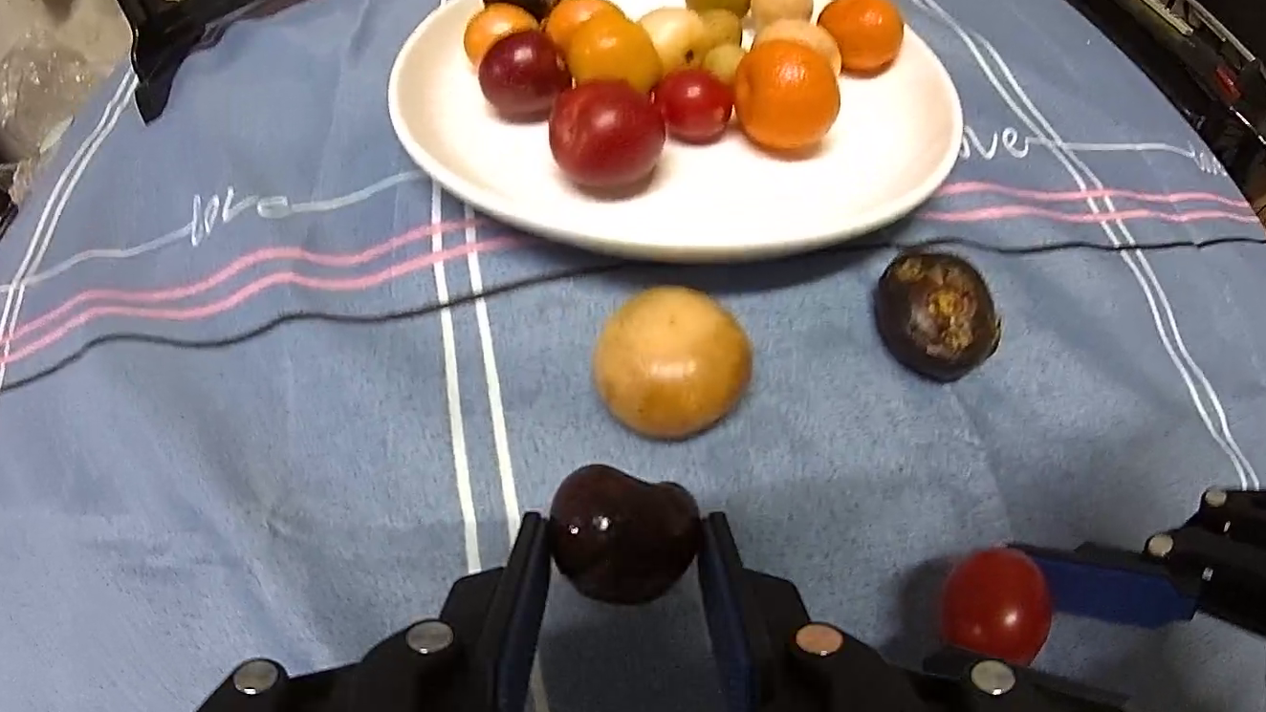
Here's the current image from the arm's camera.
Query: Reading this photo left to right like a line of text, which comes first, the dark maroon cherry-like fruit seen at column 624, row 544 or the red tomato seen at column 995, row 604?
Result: The dark maroon cherry-like fruit.
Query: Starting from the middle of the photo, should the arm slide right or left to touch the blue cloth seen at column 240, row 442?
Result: Left.
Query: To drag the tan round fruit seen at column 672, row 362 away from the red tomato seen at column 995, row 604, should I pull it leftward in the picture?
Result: Yes.
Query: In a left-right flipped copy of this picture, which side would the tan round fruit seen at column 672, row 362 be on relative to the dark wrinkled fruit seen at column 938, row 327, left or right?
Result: Right.
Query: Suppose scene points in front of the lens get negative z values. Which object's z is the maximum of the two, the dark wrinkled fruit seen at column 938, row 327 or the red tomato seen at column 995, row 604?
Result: The red tomato.
